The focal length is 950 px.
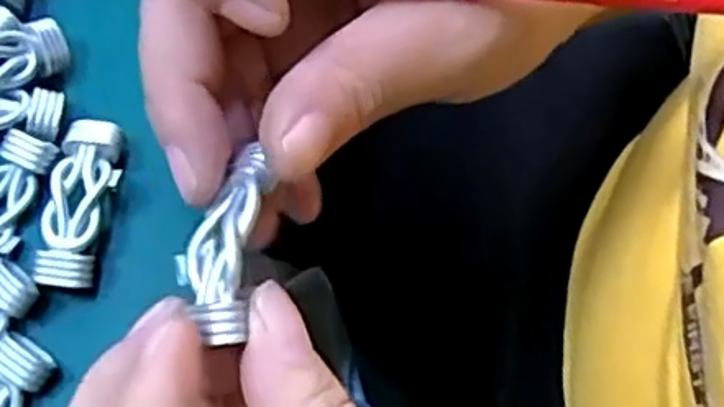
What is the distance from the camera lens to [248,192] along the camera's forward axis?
0.639 ft

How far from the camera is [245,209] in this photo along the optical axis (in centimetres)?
19.3

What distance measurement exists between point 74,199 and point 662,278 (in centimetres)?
15.8

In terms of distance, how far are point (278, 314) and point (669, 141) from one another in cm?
15.1

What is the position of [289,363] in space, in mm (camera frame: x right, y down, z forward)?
(-14, 31, 183)

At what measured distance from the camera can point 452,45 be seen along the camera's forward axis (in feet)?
0.666

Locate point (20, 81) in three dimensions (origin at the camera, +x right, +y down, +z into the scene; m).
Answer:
(-0.093, -0.033, 0.251)

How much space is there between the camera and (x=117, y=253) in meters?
0.247

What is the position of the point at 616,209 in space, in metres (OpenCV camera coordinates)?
(0.081, 0.002, 0.312)

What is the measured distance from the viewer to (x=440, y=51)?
20.3 centimetres

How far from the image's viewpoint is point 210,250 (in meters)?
0.194

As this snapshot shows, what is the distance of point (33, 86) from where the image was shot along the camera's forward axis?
0.836ft

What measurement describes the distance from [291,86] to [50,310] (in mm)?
93

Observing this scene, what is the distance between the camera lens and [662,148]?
0.947 ft

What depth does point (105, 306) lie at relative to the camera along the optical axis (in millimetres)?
242
